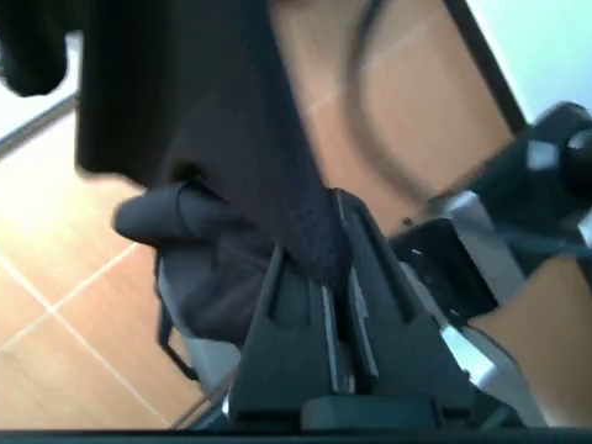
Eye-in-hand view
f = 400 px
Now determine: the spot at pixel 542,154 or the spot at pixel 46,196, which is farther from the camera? The spot at pixel 46,196 is farther.
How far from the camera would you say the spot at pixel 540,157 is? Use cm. It's about 48.0 centimeters away.
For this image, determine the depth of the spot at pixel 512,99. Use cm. It's roughly 151.8 centimeters from the lens.
